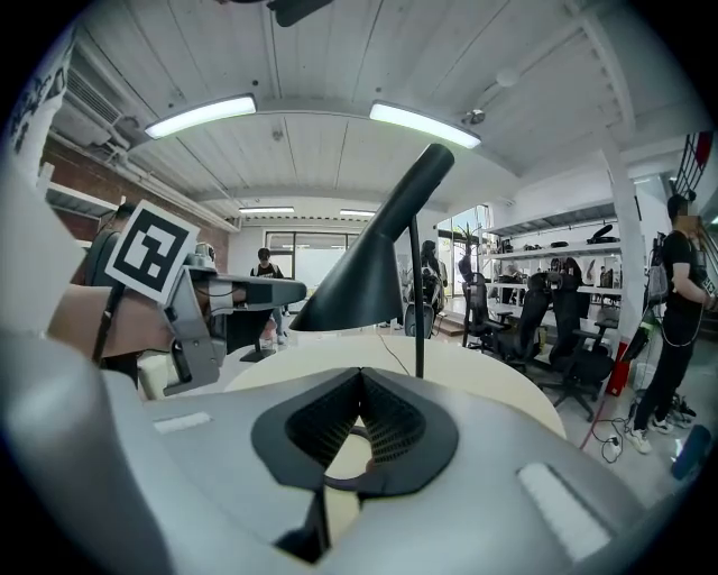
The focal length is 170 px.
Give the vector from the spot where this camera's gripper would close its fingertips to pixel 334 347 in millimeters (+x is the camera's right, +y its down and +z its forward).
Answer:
(-107, 204, 588)

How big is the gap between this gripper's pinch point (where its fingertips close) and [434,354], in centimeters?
59.0

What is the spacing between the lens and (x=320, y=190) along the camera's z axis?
2542 mm

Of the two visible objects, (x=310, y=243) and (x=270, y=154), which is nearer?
(x=270, y=154)

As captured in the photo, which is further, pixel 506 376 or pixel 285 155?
pixel 285 155

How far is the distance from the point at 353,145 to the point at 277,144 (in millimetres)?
875

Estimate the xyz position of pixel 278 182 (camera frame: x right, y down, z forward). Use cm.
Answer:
(-130.5, -165.2, 226.6)

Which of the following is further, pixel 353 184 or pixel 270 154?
pixel 353 184

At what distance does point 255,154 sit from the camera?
1.56 meters

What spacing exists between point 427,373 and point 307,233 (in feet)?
12.78

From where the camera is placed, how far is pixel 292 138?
1.41 metres

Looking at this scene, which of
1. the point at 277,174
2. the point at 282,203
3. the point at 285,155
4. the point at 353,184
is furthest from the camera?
the point at 282,203

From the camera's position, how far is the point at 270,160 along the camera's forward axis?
67.63 inches

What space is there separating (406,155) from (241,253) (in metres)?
3.93

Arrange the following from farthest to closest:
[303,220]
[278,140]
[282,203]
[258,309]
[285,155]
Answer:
[303,220] > [282,203] > [285,155] > [278,140] > [258,309]

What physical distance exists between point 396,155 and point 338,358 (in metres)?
2.28

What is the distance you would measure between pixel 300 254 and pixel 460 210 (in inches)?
137.49

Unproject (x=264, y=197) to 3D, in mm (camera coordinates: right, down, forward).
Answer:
(-1615, -1496, 2390)

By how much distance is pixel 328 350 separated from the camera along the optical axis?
2.155 feet

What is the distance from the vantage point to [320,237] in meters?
3.78

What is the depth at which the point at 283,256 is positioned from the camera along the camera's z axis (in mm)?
3716

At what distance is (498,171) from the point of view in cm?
160.5

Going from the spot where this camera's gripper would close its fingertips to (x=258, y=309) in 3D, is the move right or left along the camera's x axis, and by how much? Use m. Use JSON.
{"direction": "left", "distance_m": 0.073}

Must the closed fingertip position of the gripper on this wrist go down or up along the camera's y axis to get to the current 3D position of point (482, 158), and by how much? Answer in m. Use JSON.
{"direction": "up", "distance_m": 1.513}

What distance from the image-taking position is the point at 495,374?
0.40 metres

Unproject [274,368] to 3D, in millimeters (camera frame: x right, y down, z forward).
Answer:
(-286, 267, 489)

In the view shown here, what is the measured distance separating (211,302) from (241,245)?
4.48 meters
